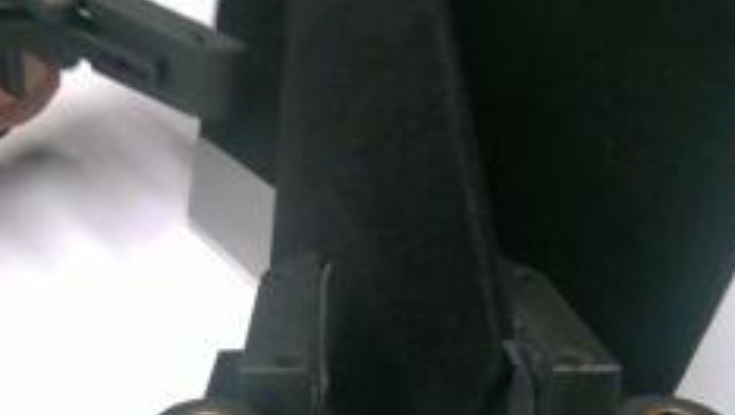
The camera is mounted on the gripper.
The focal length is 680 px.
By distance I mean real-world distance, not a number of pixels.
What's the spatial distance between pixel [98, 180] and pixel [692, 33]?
8.3 inches.

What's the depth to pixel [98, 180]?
10.0 inches.

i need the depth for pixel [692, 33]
4.2 inches.

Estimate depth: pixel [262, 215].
7.4 inches.

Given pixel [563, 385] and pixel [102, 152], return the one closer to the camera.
Pixel [563, 385].

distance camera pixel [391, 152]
3.9 inches.

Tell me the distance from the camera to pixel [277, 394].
2.8 inches.

